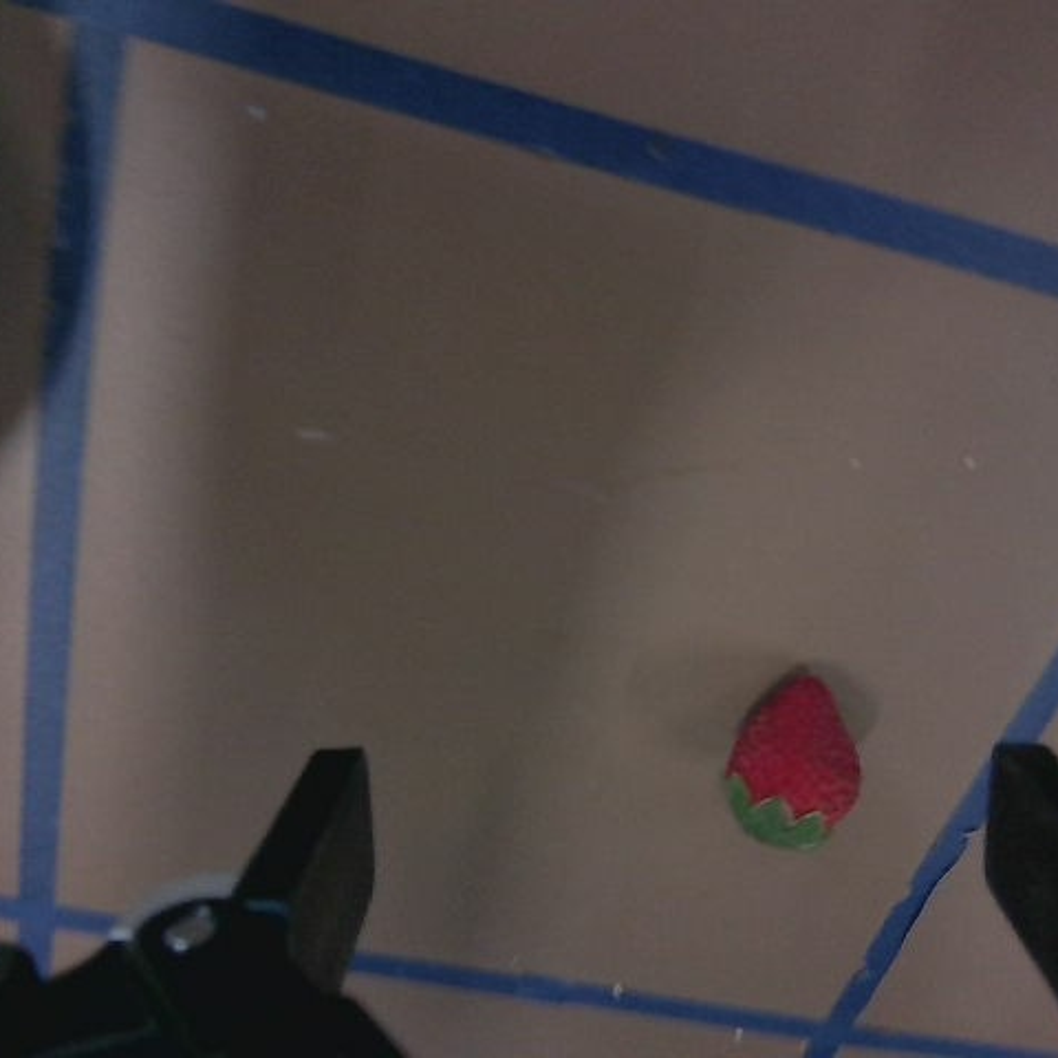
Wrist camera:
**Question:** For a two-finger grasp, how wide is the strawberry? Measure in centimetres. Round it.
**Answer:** Maybe 3 cm.

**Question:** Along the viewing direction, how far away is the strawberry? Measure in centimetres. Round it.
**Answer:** Close to 24 cm.

